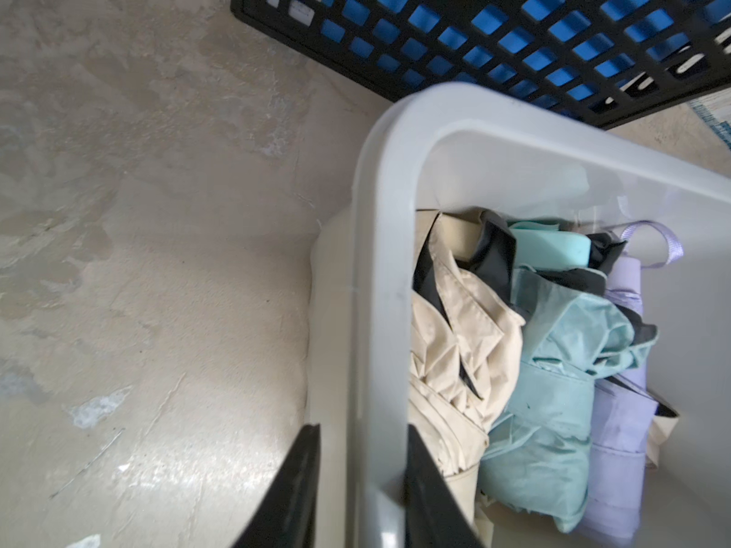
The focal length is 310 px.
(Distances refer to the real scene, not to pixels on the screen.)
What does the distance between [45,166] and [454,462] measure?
24.7 centimetres

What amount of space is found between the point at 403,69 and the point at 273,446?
0.832ft

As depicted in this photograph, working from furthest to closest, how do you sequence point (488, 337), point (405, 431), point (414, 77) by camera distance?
point (414, 77) > point (488, 337) > point (405, 431)

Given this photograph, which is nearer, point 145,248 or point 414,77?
point 145,248

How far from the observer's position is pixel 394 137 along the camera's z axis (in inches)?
3.18

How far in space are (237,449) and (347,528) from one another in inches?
5.61

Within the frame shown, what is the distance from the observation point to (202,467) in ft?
0.604

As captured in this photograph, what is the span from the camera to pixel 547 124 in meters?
0.100

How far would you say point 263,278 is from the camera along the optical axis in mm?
199

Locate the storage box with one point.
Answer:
(382, 284)

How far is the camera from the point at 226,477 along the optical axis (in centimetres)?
19.0

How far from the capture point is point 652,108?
19.5 centimetres

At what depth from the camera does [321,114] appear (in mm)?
215

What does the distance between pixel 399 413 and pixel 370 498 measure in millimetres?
20

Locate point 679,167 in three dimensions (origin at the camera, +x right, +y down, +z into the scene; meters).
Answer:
(0.131, -0.041, 0.128)

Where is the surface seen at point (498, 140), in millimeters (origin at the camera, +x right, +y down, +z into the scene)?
(42, -40, 97)

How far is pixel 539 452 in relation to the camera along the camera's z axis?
0.560 feet

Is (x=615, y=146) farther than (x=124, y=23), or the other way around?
(x=124, y=23)
